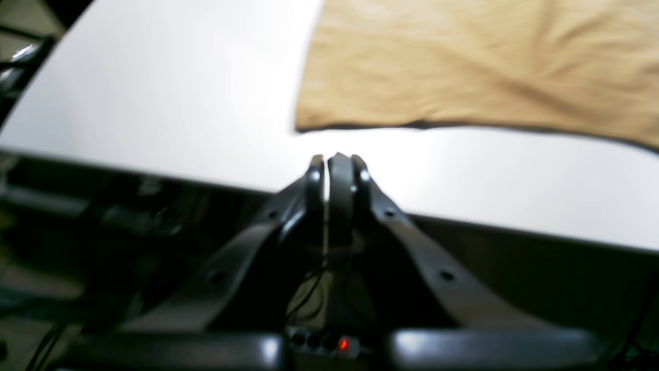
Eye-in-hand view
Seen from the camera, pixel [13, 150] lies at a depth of 23.7cm.
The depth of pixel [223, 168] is 22.2cm.
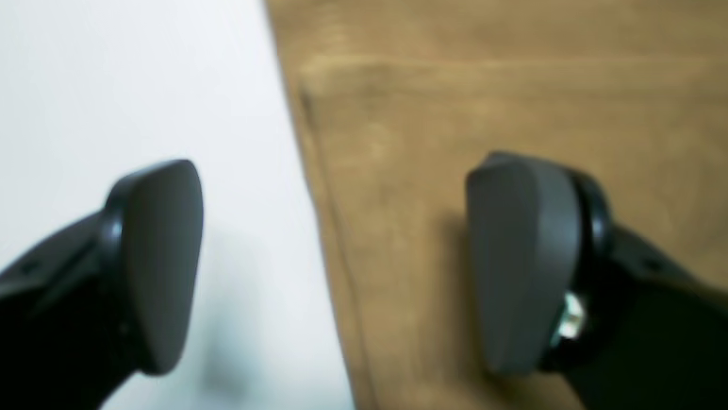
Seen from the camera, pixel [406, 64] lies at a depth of 14.5cm.
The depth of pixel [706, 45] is 13.8cm.
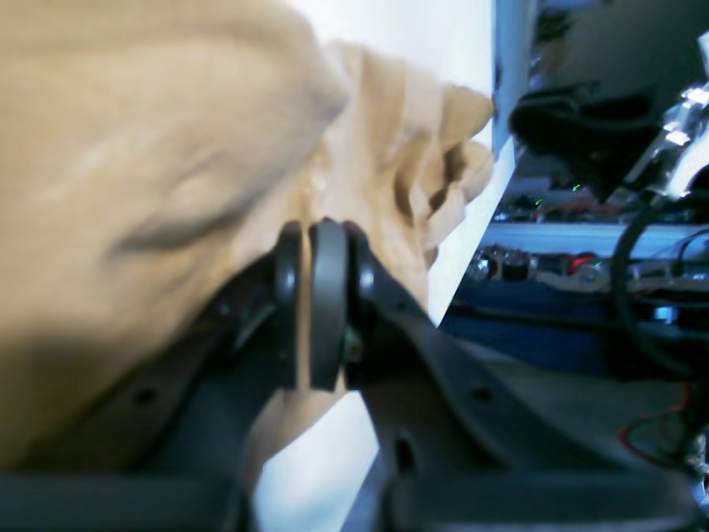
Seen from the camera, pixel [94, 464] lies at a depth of 4.8cm.
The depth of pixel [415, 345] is 7.7cm.
